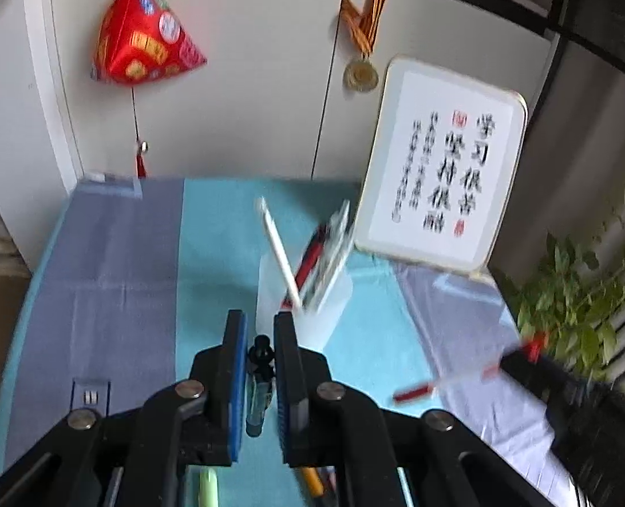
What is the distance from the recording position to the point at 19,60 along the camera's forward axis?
1.239 ft

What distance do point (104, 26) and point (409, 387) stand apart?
0.615 m

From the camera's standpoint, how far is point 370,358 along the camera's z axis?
0.343 metres

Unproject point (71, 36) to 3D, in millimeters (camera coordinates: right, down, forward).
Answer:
(-417, -388, 426)

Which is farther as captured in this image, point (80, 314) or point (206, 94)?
point (206, 94)

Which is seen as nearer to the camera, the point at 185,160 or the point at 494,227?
the point at 494,227

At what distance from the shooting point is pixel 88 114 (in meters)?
0.552

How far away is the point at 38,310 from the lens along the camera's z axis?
29.0 centimetres

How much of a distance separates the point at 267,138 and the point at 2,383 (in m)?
0.620

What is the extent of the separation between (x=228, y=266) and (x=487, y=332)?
0.323 meters

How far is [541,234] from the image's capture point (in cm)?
78.8

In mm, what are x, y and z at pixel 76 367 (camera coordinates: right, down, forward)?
(-218, 113, 266)

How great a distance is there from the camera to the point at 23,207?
607 mm

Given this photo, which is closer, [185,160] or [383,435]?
[383,435]

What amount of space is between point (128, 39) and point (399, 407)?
55.3 centimetres

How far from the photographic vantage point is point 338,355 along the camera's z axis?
339mm

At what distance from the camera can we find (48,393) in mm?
239

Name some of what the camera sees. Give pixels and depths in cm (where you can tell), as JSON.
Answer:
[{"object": "black pen", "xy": [258, 386], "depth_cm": 12.0}, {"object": "holder", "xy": [309, 300]}]
